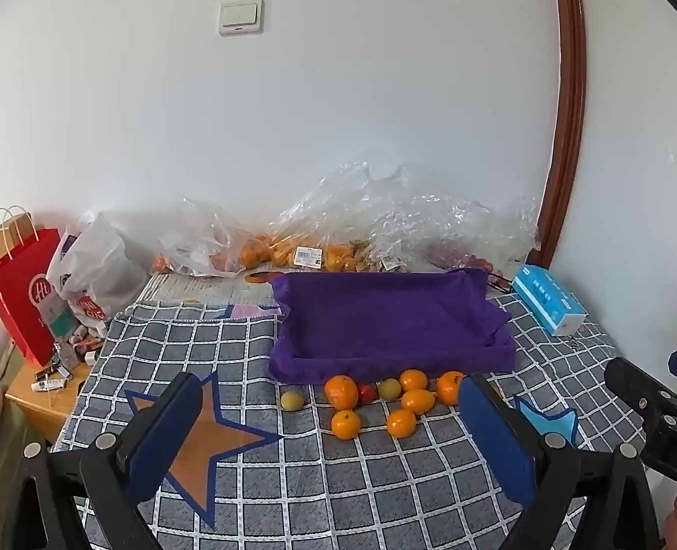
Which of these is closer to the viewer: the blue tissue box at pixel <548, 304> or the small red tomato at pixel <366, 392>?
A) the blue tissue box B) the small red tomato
B
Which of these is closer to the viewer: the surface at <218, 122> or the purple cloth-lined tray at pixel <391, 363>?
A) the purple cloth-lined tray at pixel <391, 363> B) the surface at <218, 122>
A
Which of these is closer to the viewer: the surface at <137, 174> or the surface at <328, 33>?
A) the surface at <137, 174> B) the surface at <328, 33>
B
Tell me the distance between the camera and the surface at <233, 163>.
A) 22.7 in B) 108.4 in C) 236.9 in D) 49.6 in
A
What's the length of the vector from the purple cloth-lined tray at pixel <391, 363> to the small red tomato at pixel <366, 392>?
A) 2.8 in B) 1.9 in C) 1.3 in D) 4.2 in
B
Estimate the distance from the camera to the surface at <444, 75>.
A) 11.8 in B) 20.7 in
B
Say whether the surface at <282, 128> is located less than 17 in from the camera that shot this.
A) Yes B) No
B
